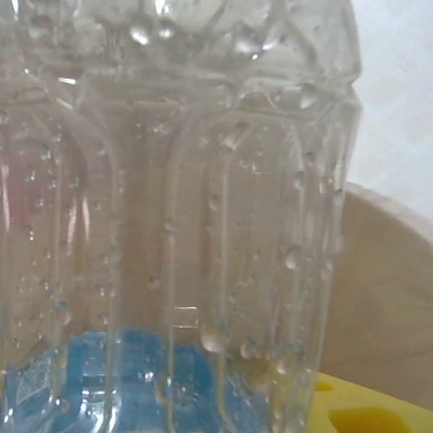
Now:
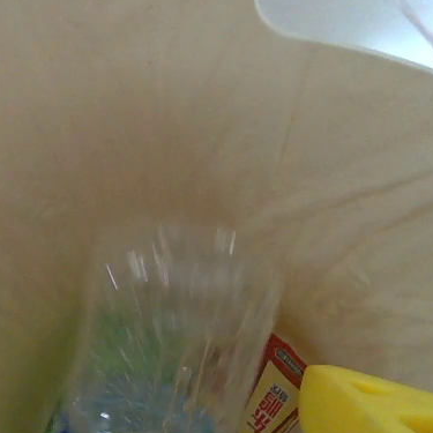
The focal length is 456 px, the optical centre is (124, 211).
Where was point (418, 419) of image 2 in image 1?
on the gripper
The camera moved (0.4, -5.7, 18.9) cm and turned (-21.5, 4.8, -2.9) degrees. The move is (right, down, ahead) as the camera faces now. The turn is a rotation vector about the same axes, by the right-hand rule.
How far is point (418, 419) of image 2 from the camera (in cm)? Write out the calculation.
Same point in image 1: it moves with the camera, so can't triangulate
Depth: about 7.0 cm
